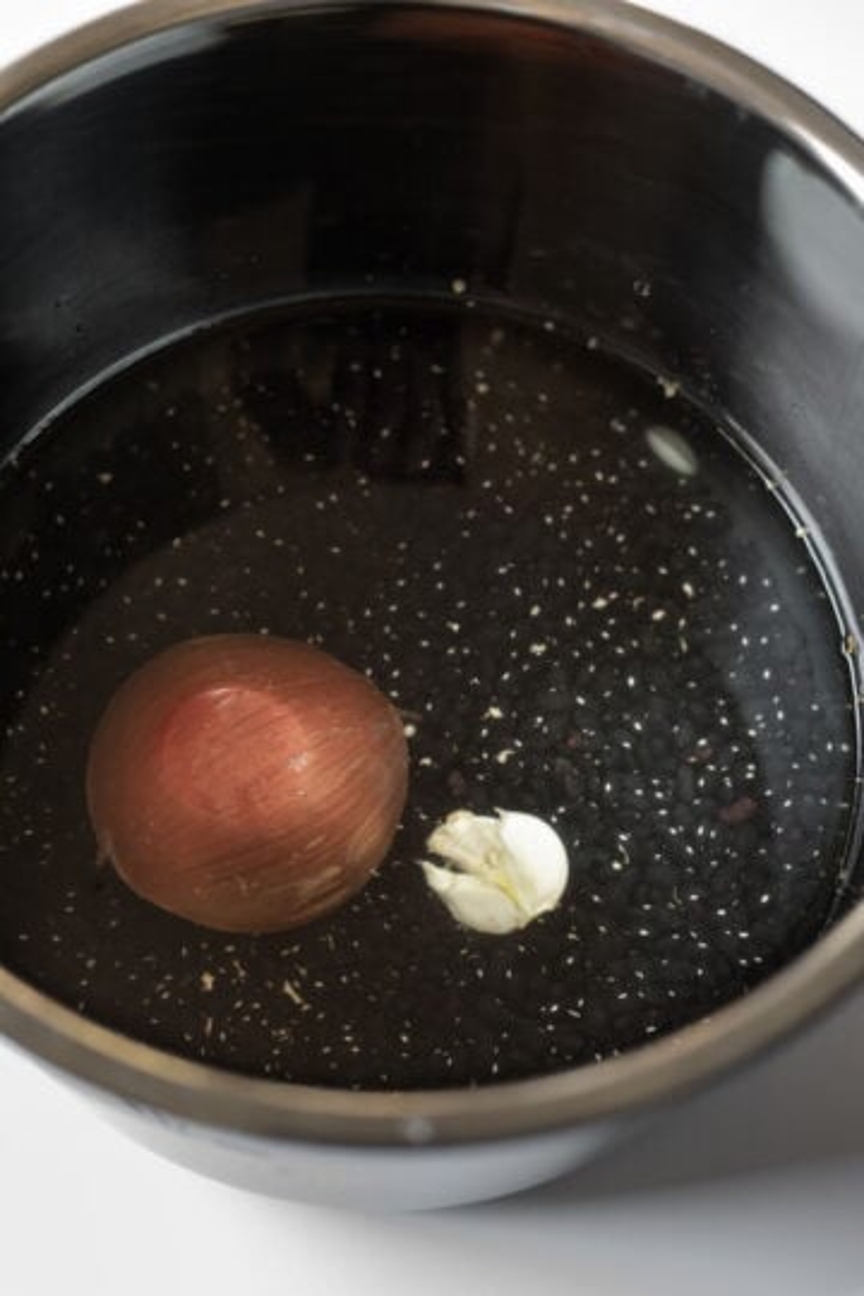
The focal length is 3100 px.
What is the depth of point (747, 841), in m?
0.722
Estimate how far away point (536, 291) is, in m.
0.800
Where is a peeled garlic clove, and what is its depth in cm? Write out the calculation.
Pixel: (498, 870)
Edges: (423, 865), (567, 877)
Size in pixels = √((567 - 423)² + (877 - 865)²) = 144 px
Real size ≈ 3.3 cm
Distance = focal length × real size / size in pixels = 3100 × 3.3 / 144 = 71.0 cm
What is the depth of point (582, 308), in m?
0.798
